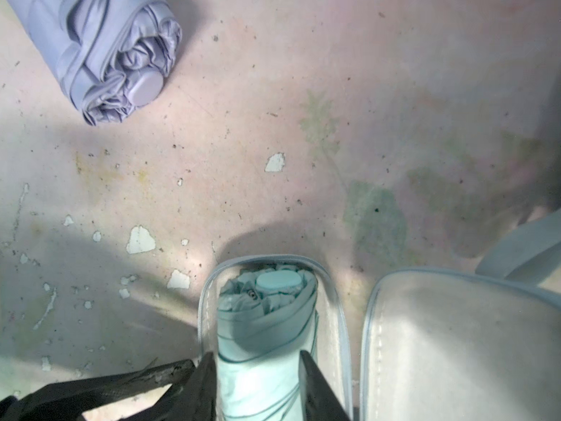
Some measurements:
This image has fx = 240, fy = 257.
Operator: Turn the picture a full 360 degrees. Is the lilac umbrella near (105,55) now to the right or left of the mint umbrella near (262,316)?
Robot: Left.
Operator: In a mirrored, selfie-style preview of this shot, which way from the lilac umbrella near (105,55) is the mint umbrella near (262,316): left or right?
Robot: Left.
